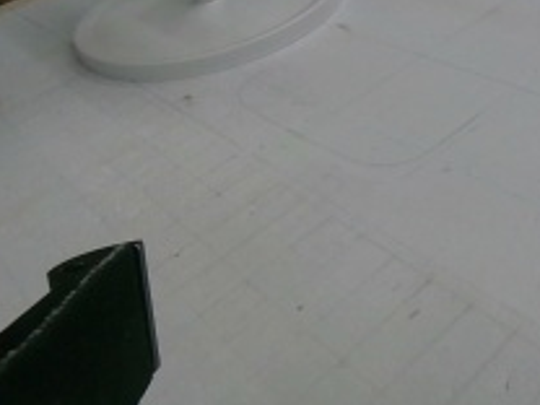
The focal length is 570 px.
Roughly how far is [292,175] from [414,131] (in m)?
0.07

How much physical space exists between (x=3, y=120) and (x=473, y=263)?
326 millimetres

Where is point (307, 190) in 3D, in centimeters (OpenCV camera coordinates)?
(1.9, -0.5, 27.1)

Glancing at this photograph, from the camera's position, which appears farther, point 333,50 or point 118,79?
point 118,79

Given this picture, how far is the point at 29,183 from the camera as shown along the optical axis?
337 mm

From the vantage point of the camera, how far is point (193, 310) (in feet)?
0.76

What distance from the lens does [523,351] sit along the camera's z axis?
0.582ft

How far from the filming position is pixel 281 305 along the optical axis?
0.22 metres

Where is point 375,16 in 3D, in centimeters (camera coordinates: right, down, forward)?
(7.5, -13.0, 39.8)

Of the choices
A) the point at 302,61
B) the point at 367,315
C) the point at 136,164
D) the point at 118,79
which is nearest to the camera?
the point at 367,315

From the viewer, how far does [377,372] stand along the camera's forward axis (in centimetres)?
18.7

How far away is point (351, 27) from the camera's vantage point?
0.39m

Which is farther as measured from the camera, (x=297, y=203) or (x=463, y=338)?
(x=297, y=203)

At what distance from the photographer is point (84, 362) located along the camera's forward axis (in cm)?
7.4

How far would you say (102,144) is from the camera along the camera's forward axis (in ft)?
1.15

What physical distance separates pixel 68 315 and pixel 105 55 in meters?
0.38

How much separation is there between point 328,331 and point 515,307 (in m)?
0.07

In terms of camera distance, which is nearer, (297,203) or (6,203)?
(297,203)

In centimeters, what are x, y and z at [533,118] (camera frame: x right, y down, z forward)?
(13.2, -4.3, 27.0)

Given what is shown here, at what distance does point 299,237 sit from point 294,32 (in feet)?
0.64

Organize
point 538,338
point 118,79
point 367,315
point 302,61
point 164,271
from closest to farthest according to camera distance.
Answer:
point 538,338 → point 367,315 → point 164,271 → point 302,61 → point 118,79

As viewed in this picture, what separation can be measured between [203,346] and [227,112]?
167 millimetres

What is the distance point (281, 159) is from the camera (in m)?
0.30
